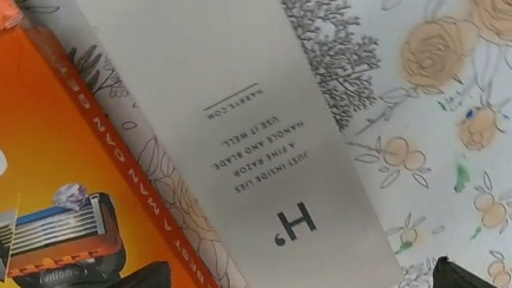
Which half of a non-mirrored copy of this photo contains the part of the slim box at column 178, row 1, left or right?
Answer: left
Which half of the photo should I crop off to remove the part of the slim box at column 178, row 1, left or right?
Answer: left
